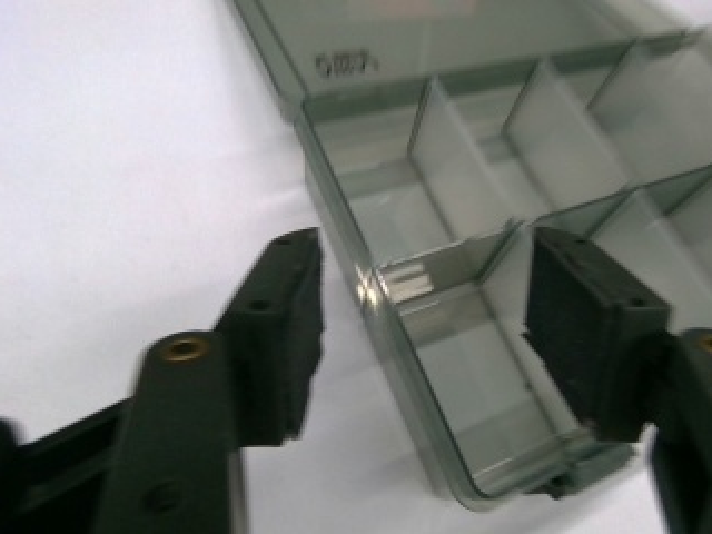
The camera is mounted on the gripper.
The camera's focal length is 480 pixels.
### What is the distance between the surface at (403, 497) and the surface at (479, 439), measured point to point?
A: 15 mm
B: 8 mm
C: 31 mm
C

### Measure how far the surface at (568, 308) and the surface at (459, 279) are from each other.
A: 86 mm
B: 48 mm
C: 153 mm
A

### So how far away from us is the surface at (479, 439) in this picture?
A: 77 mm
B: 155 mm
B

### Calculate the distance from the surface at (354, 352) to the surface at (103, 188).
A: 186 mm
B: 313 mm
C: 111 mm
C

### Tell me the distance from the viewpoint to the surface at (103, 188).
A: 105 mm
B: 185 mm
B

